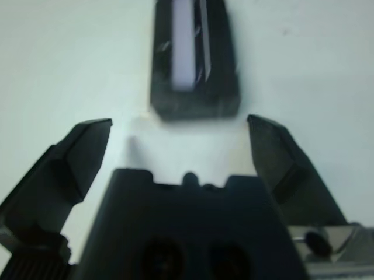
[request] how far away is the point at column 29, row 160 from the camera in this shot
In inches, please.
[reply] 5.4 inches, roughly.
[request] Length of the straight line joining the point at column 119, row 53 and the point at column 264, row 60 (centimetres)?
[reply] Best guess: 12.0 centimetres.
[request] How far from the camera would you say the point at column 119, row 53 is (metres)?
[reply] Maybe 0.152 metres.
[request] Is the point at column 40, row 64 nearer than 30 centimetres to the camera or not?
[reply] yes
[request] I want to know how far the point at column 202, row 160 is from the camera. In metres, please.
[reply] The point at column 202, row 160 sits about 0.113 metres away.
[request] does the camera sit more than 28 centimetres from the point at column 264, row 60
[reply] no
